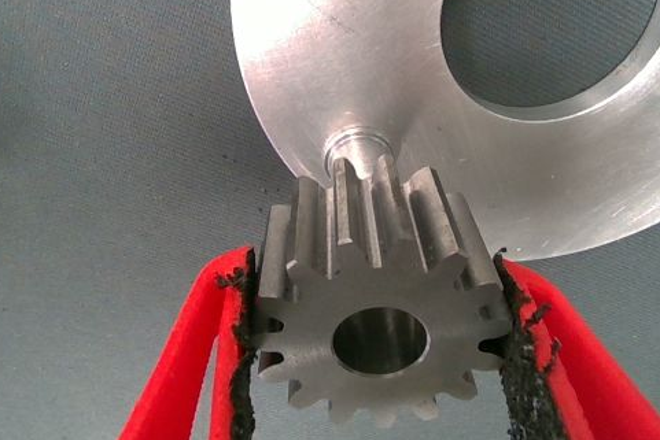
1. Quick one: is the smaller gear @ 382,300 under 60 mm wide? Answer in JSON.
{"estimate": true}
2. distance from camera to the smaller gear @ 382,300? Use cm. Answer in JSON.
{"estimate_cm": 8.1}
